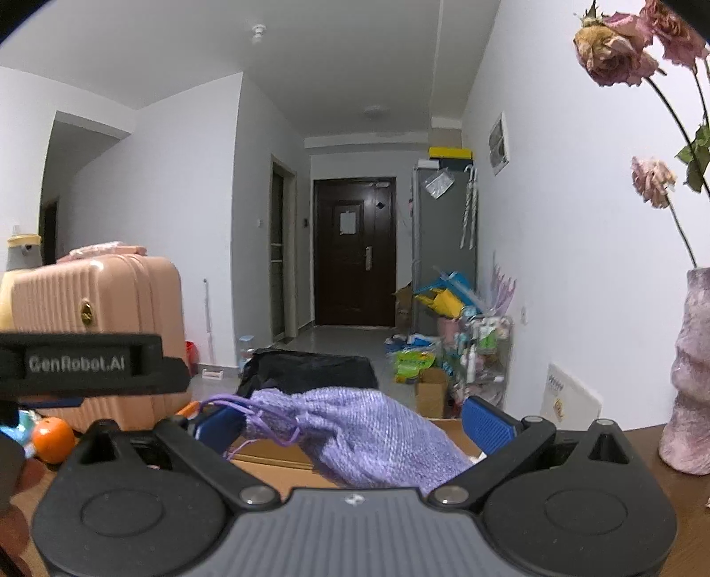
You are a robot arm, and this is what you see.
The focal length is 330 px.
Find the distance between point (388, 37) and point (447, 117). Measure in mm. 1392
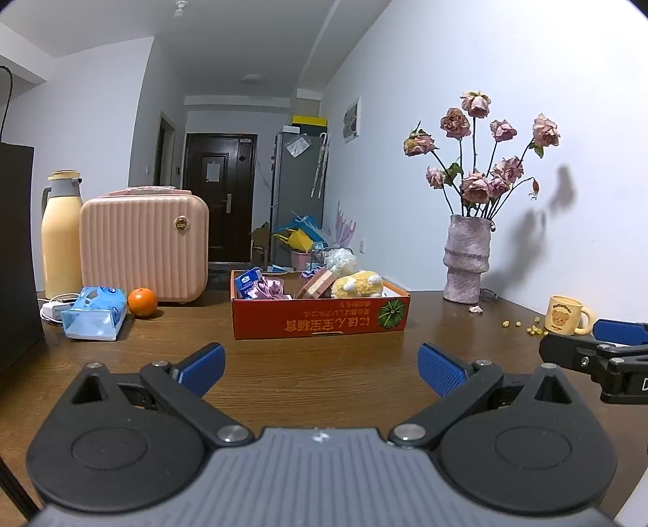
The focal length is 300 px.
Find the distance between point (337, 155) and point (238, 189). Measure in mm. 2433
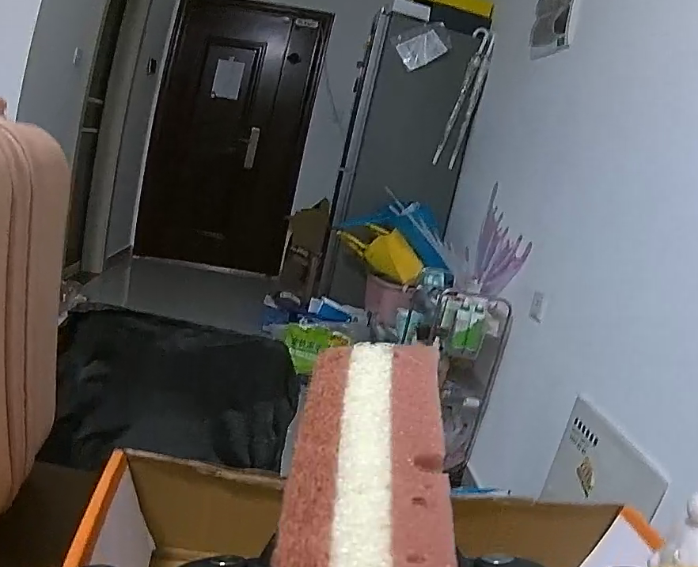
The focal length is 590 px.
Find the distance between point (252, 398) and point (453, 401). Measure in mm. 1073
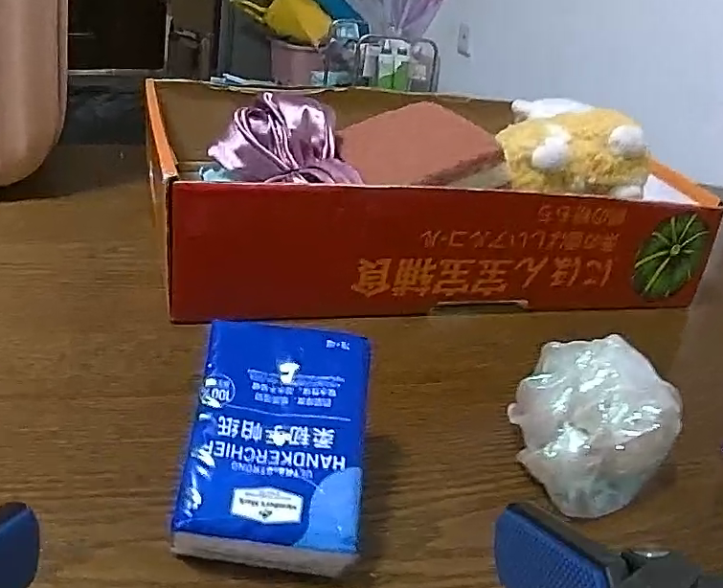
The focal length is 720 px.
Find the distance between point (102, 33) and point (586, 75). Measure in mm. 3830
